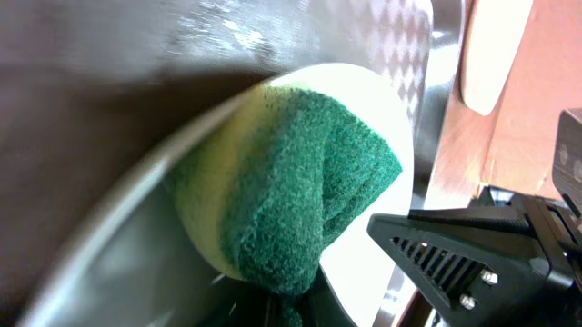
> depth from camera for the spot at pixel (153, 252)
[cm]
Approx. 7.8cm
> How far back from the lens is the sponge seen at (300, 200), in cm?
Approx. 7.3cm
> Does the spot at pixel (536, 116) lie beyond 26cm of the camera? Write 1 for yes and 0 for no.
1
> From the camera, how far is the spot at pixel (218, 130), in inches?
Approx. 3.1in
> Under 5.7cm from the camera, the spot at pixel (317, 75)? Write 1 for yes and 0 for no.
0
